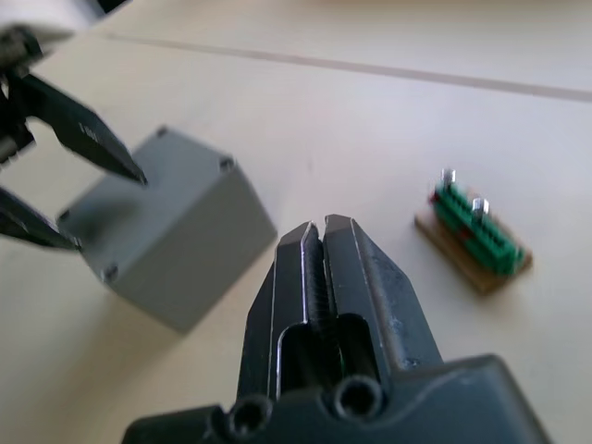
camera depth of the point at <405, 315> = 6.4cm
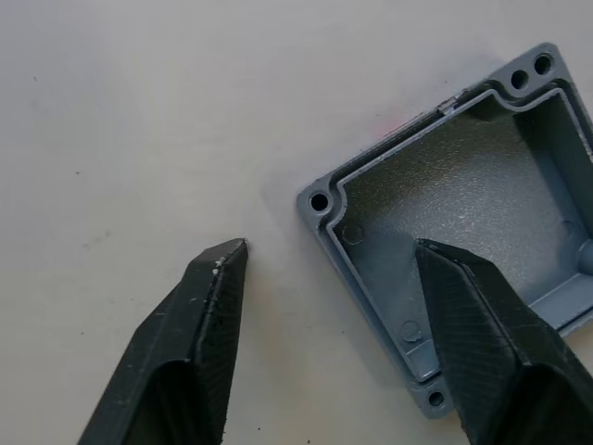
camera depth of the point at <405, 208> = 9.7cm
